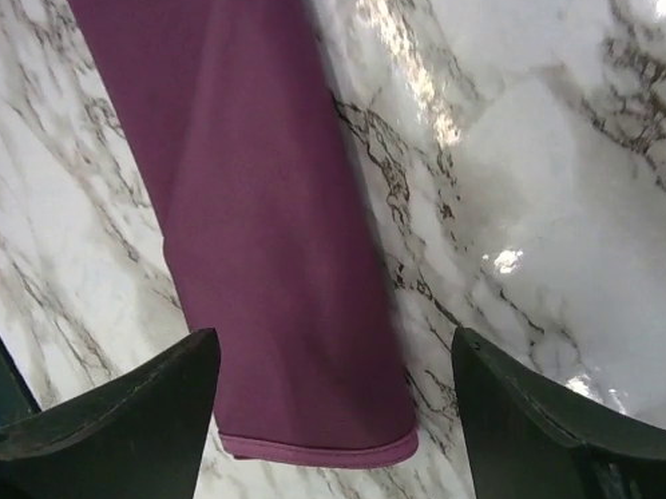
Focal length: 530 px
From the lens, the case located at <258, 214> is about 7 inches away.
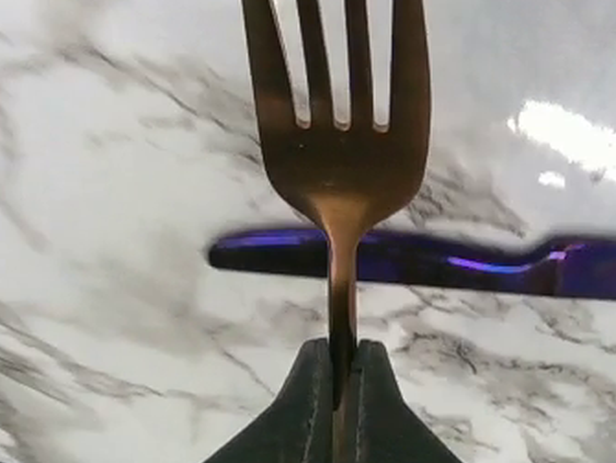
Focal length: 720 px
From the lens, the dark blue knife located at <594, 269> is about 8 inches away.
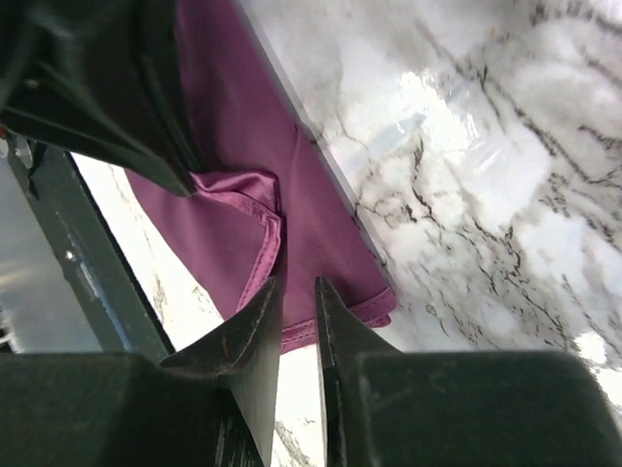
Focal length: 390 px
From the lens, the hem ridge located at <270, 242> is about 7 inches away.
